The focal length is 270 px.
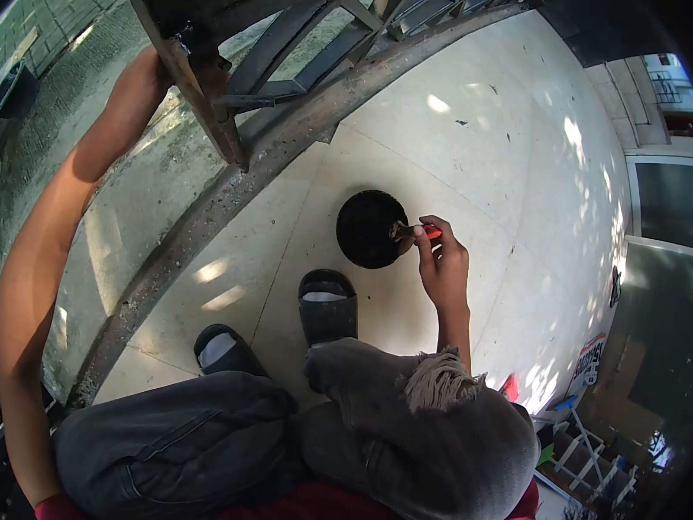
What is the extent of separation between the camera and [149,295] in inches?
18.70

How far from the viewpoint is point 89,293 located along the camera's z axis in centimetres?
39.2

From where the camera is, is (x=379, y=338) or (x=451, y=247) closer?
(x=451, y=247)

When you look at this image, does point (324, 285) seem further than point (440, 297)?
Yes

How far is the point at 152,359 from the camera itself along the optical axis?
425mm

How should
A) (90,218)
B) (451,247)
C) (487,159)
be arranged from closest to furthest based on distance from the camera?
(451,247), (90,218), (487,159)

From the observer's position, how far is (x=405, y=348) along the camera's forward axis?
1.983ft

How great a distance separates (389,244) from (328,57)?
0.361m

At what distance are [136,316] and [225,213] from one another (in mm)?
326

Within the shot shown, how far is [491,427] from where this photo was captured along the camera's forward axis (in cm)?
13.0

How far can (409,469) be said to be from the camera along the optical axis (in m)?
0.135

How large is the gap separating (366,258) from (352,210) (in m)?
0.092

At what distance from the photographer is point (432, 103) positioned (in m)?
0.563

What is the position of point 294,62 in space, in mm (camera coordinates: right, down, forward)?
(-108, -463, 490)

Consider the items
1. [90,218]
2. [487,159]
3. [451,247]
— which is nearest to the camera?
[451,247]

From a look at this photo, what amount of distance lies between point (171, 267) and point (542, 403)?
67.01 inches

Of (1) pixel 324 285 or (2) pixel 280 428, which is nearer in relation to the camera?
(2) pixel 280 428

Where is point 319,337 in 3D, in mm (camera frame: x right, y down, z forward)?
(-49, 144, 478)

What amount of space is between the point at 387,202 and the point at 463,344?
0.940 feet

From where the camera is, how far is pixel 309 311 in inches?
18.84

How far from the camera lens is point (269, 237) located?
484mm

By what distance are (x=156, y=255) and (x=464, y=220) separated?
0.724 m

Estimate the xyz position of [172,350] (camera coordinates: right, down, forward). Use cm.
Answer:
(-35.6, 18.7, 44.1)
